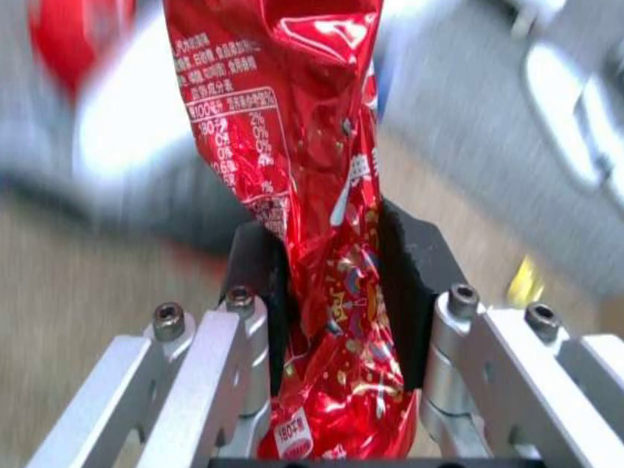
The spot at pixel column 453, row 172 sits 24.6 in from the camera.
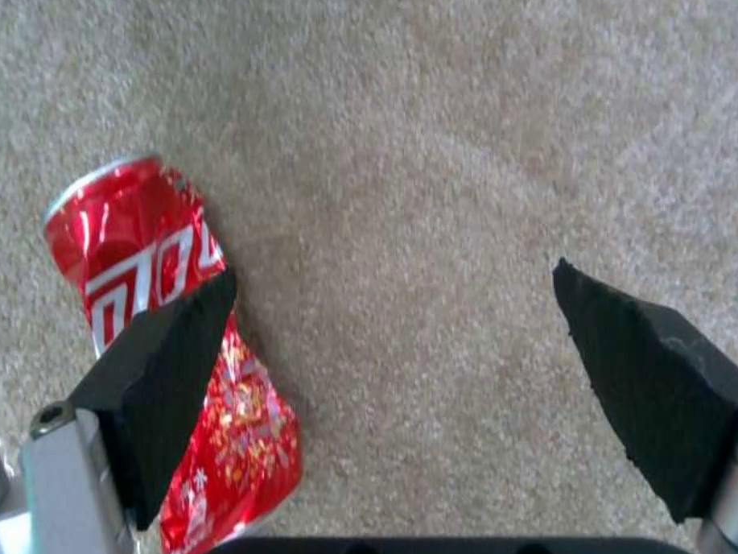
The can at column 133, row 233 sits 6.2 in from the camera.
